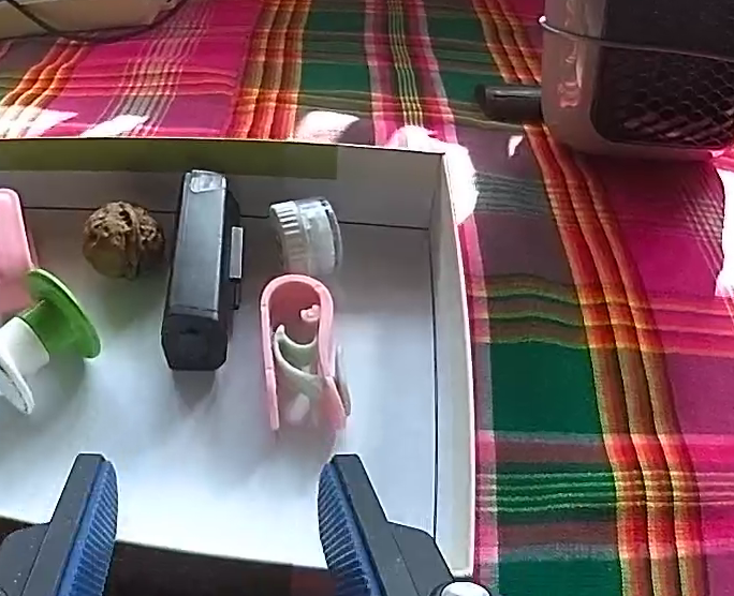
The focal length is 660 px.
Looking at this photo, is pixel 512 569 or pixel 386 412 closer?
pixel 512 569

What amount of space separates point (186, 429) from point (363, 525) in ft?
0.328

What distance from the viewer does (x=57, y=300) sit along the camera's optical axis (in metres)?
0.178

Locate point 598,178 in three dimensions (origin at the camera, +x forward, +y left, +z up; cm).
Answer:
(29.0, -10.9, 5.4)

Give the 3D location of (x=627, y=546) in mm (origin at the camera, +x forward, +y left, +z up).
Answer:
(169, -77, -68)

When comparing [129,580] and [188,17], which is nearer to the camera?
[129,580]

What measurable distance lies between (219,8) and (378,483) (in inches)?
13.55

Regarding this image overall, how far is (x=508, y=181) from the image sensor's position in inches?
11.04

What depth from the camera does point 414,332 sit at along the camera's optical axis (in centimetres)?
21.4

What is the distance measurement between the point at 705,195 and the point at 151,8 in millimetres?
341

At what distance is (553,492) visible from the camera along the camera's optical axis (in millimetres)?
180

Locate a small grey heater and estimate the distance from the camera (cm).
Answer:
(657, 19), 24.1 cm

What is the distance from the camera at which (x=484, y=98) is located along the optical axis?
322 millimetres

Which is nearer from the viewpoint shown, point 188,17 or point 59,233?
point 59,233

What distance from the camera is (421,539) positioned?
0.318 ft

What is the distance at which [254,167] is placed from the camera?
229mm

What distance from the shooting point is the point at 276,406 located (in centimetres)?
17.8

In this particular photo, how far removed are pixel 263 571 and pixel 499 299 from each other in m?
0.135
